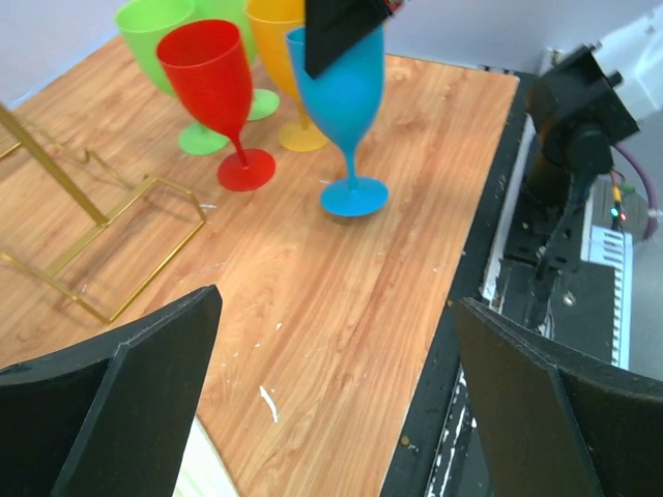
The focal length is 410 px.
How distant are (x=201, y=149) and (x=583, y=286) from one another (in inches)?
18.69

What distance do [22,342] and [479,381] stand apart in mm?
447

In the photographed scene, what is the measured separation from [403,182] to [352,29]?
219 millimetres

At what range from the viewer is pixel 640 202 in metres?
0.44

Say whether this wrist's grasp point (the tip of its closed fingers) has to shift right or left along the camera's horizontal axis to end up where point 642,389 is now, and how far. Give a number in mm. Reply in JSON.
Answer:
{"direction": "right", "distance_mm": 52}

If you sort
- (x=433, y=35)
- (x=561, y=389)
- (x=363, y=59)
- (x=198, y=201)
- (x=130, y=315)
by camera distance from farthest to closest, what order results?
(x=433, y=35) → (x=198, y=201) → (x=130, y=315) → (x=363, y=59) → (x=561, y=389)

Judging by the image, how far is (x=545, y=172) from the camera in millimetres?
403

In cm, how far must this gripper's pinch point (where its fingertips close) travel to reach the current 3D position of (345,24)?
22.4

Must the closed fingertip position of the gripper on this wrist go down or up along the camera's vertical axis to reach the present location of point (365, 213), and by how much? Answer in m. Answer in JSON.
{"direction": "up", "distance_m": 0.058}

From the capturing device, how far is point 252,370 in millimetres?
361

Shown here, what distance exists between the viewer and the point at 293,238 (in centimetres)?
44.3

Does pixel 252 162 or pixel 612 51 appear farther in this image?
pixel 252 162

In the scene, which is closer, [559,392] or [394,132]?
[559,392]

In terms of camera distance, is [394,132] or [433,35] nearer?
[394,132]

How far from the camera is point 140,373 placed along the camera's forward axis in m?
0.09

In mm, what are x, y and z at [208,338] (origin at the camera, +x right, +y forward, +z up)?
(-44, 138, -29)

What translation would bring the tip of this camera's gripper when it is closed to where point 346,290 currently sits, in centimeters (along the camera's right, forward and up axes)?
(0.9, 25.2, -1.9)

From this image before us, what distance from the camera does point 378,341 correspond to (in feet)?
1.21

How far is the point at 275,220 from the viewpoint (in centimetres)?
46.0

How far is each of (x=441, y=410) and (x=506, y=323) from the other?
0.25 meters

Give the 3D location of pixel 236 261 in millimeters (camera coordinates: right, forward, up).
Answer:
(-107, 430, -10)

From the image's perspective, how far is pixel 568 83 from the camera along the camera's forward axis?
0.34 metres

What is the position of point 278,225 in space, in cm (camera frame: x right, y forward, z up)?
(-6.7, 45.5, 3.0)

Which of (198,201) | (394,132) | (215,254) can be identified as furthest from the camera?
(394,132)

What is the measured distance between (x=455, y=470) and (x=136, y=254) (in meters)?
0.38

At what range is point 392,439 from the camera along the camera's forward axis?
12.60 inches

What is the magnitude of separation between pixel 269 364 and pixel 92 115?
0.50m
